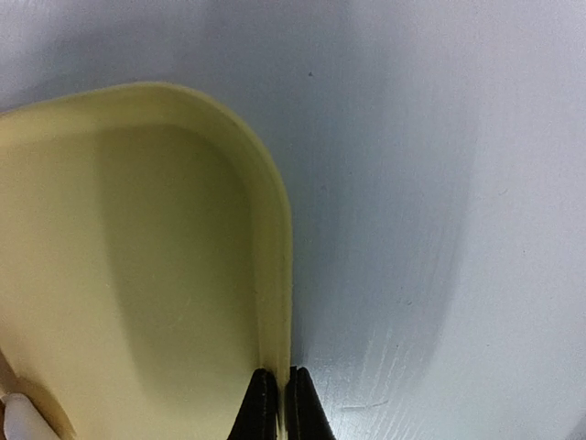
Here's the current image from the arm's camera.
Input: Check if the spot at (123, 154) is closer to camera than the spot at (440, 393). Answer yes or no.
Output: Yes
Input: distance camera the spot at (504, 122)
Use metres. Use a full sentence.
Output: The spot at (504, 122) has a depth from the camera of 0.075 m.
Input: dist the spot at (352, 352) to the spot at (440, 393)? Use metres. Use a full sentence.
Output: The Euclidean distance from the spot at (352, 352) to the spot at (440, 393) measures 0.049 m.
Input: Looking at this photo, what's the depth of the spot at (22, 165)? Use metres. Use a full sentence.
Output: Seen from the camera, the spot at (22, 165) lies at a depth of 0.076 m.
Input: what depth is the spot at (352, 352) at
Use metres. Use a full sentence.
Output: The range from the camera to the spot at (352, 352) is 0.094 m.
